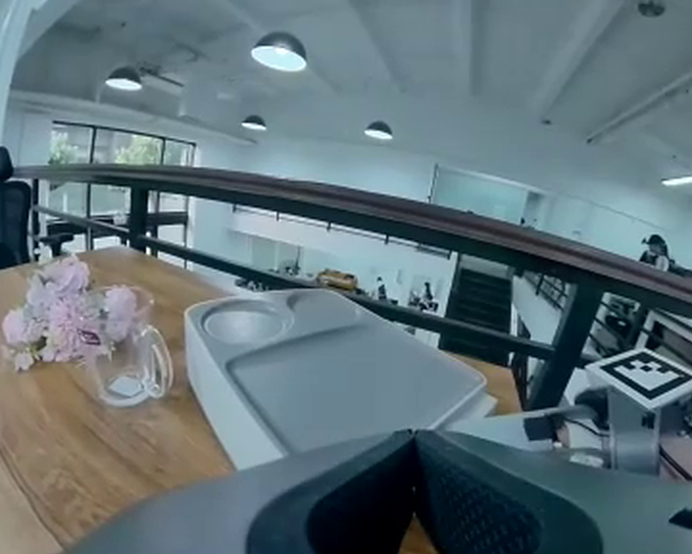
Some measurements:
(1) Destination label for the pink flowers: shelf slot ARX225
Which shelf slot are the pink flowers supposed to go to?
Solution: The pink flowers should go to shelf slot ARX225.
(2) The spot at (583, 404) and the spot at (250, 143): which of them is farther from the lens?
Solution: The spot at (250, 143).
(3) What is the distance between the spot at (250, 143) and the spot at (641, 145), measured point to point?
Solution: 8.52 m.
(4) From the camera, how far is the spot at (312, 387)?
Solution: 0.22 m.
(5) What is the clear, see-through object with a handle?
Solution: A glass mug
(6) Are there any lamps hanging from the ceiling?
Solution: Yes, several
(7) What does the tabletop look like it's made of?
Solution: Wood
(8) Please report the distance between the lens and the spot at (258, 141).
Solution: 6.73 m.
